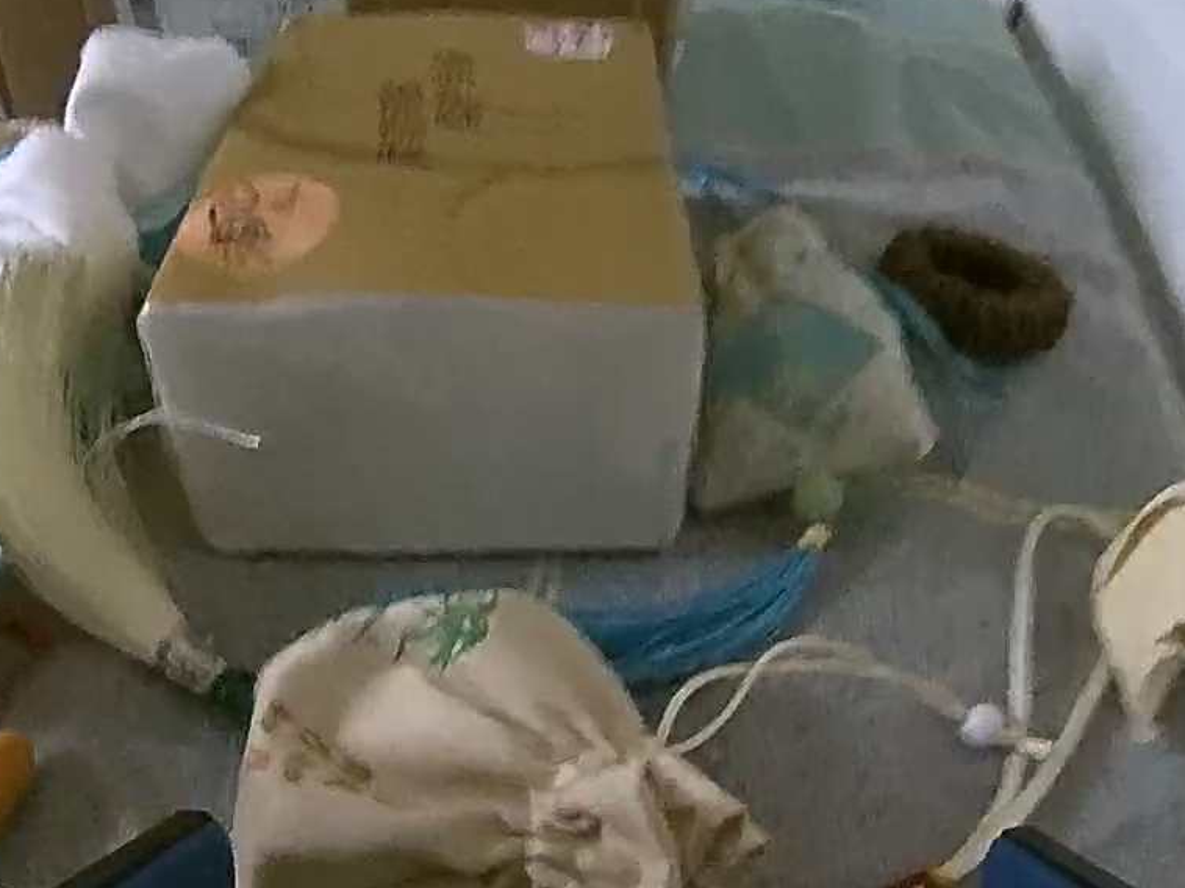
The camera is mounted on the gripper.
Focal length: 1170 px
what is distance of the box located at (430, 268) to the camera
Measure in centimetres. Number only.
18.8
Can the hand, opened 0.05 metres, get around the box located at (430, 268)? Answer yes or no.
No
